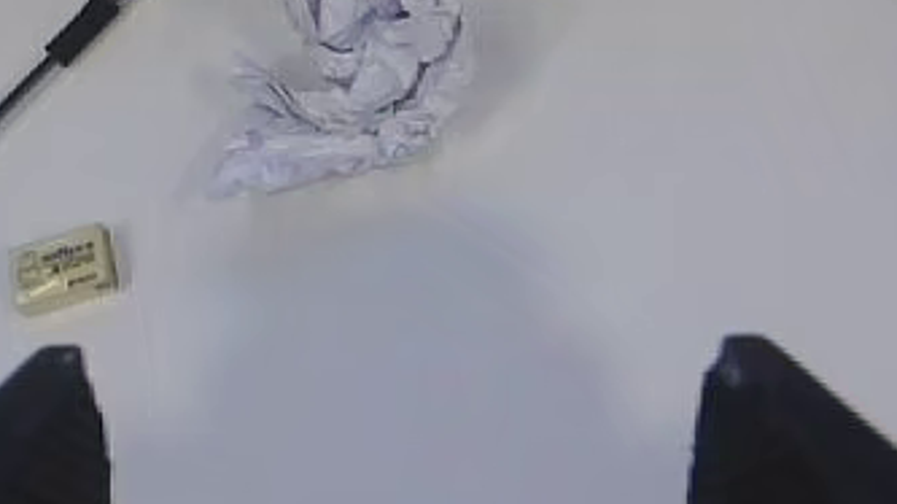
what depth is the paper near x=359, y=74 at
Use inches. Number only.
17.0
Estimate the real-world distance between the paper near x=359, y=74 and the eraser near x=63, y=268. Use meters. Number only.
0.116
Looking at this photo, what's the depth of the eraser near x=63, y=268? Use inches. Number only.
17.1
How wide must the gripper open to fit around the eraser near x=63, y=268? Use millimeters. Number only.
24
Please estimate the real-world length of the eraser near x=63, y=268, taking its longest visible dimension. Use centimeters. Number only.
3.4
